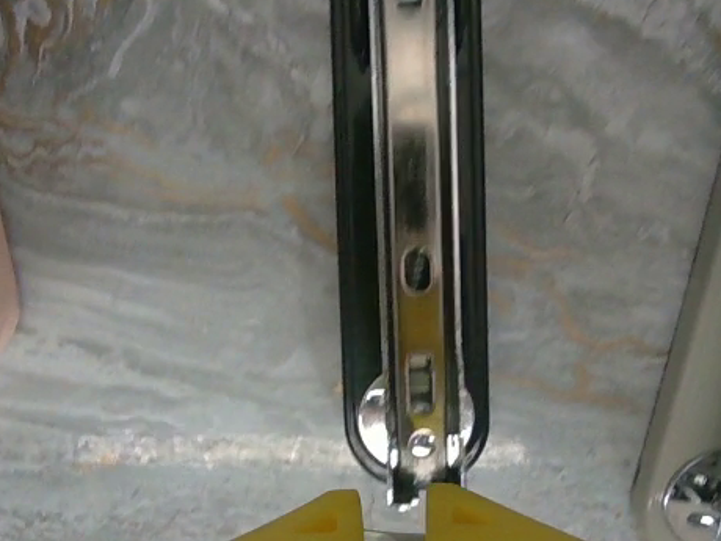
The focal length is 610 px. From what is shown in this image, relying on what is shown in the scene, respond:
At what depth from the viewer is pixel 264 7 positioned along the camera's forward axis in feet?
0.47

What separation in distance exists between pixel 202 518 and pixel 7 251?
0.09 m

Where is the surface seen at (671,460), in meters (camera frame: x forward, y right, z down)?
(0.149, 0.079, 0.048)

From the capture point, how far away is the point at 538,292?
151mm

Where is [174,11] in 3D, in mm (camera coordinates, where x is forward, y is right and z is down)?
(144, -43, -59)

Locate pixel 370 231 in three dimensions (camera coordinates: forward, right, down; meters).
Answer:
(0.140, 0.002, -0.009)

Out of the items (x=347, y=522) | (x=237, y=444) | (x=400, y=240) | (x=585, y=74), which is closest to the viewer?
(x=347, y=522)

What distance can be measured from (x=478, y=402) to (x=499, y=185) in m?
0.05

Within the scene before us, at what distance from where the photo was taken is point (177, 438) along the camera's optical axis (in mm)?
164

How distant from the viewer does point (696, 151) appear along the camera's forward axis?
14.2cm

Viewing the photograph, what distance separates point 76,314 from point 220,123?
0.06 metres

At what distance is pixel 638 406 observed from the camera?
155 mm

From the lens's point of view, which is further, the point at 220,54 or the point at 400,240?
the point at 220,54

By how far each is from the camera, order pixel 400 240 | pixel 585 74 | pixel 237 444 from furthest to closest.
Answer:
pixel 237 444 > pixel 585 74 > pixel 400 240

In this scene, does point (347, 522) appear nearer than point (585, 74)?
Yes

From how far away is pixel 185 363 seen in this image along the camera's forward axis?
160mm

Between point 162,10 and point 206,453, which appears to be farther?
point 206,453

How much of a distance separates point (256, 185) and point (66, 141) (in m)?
0.05

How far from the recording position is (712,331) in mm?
142

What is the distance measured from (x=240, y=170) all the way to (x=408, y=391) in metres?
0.07

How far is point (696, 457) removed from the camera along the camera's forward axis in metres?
0.15

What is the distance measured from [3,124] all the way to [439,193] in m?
0.11

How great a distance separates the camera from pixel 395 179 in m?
0.12
